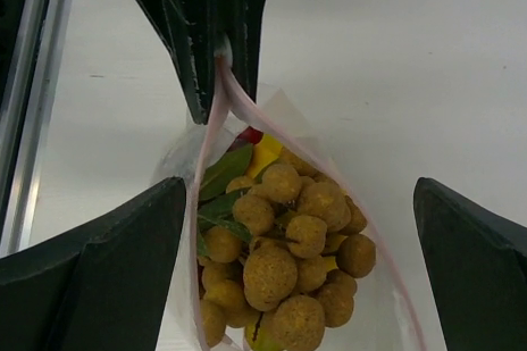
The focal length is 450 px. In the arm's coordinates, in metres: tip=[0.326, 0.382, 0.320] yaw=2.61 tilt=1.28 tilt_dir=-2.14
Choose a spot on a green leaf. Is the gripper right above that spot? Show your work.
Green leaf: pixel (232, 165)
Spot straight below the gripper: (277, 239)
Gap right in the picture ≈ -0.027 m
Gap up in the picture ≈ 0.048 m
Picture right, in the arm's axes = (cos(yaw), sin(yaw)) = (cos(2.61), sin(2.61)) = (-0.862, 0.507)
Picture up, in the arm's axes = (-sin(yaw), cos(yaw)) = (-0.507, -0.862)
Move = gap right × picture right + gap up × picture up = -0.027 × (-0.862, 0.507) + 0.048 × (-0.507, -0.862) = (-0.001, -0.055) m
Target = tip + move = (0.326, 0.382) + (-0.001, -0.055) = (0.325, 0.327) m
Distance to move = √((-0.001)² + (-0.055)²) = 0.055 m
Lined up (within 0.02 m)? 0.055 ≥ 0.02, so no
